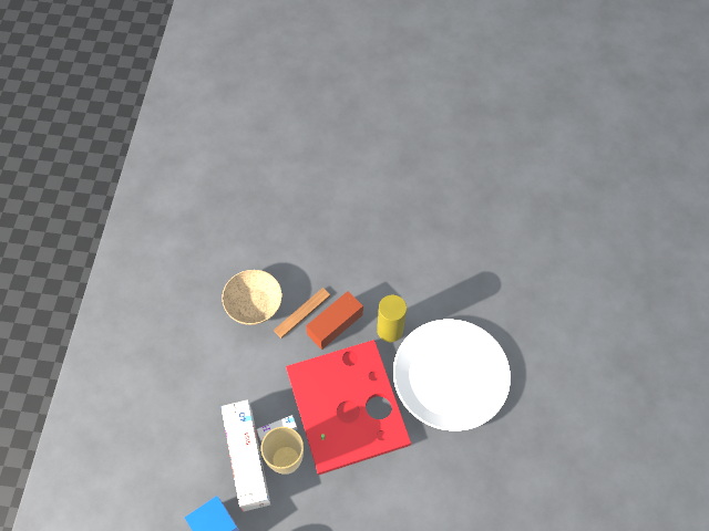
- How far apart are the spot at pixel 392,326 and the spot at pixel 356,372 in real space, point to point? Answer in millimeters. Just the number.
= 80
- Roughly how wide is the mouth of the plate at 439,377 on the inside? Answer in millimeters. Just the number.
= 152
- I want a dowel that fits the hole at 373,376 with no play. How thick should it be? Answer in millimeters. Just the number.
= 14
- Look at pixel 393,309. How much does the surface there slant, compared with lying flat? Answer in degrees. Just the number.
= 0
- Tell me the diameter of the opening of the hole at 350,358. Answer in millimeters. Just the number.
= 22
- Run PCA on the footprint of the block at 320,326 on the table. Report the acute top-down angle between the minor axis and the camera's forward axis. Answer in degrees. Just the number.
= 43
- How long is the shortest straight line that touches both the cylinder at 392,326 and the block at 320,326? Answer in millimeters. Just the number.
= 26
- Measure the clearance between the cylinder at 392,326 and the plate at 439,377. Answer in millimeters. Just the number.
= 8
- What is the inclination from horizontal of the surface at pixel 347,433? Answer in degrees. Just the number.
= 0
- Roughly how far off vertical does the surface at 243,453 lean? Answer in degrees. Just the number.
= 90
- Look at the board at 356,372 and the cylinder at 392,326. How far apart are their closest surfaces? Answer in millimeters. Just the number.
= 12
